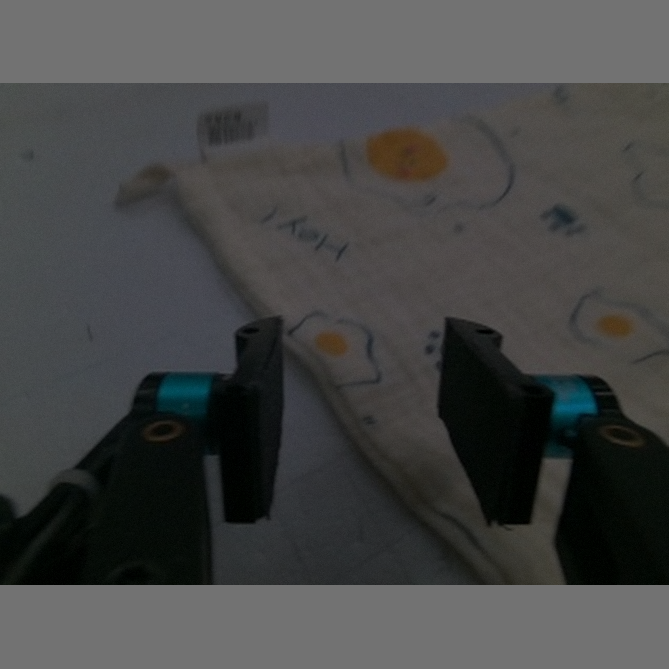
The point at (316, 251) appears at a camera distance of 164 millimeters.
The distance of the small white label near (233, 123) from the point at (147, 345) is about 125 millimeters.
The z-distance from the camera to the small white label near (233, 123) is 209 millimeters.
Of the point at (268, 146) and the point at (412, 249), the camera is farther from the point at (268, 146).
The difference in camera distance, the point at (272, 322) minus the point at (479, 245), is -76 millimeters.
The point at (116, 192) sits 175 millimeters from the camera.
